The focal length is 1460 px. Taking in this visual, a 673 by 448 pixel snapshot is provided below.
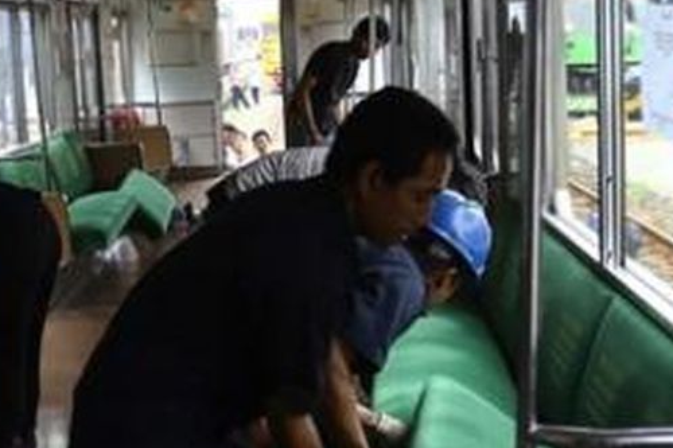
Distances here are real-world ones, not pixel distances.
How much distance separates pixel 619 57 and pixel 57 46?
784 centimetres

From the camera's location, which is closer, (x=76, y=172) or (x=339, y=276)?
(x=339, y=276)

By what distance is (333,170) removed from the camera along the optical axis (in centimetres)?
252

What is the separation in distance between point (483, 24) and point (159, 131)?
7073mm

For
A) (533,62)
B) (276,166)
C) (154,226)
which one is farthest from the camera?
(154,226)

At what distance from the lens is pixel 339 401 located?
9.90ft

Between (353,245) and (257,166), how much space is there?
3309 mm

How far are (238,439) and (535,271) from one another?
0.95 m

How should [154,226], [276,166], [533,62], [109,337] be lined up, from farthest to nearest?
1. [154,226]
2. [276,166]
3. [109,337]
4. [533,62]

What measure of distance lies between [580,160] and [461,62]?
7.67 feet

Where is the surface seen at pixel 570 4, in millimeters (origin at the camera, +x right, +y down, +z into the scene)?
(935, -885, 6124)

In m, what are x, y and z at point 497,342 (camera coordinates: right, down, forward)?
(0.61, 0.45, 5.69)

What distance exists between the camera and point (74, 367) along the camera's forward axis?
7.32 metres

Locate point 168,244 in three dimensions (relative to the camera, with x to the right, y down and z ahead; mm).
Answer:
(-1337, 160, 11623)

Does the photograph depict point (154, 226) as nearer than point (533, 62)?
No

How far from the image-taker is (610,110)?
486cm

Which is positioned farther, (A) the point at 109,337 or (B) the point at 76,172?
(B) the point at 76,172

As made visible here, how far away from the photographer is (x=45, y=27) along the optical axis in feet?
39.0

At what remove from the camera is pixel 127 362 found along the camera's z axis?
8.28 ft

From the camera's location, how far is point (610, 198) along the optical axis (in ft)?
16.1

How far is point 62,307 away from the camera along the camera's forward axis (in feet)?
29.5

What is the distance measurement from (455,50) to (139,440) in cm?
659

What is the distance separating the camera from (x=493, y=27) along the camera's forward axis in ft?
24.6
